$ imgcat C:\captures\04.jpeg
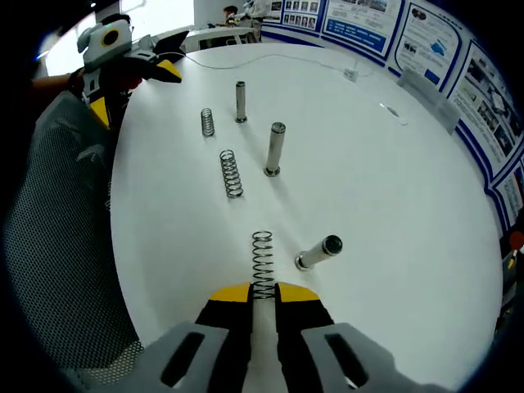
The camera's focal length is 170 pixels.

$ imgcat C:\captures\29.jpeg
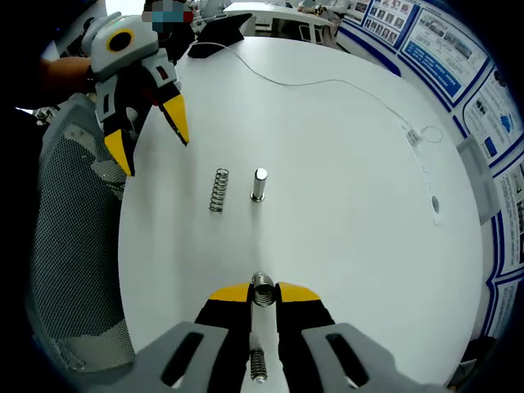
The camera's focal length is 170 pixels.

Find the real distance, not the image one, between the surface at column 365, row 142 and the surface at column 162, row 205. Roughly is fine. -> 34 centimetres
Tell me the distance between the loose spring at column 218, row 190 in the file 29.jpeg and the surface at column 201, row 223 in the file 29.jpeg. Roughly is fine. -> 4 centimetres
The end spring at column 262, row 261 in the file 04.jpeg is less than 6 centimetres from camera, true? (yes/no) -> No
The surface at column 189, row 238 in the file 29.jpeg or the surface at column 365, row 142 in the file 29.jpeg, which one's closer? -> The surface at column 189, row 238 in the file 29.jpeg
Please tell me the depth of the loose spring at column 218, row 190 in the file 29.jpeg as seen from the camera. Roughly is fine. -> 20 centimetres
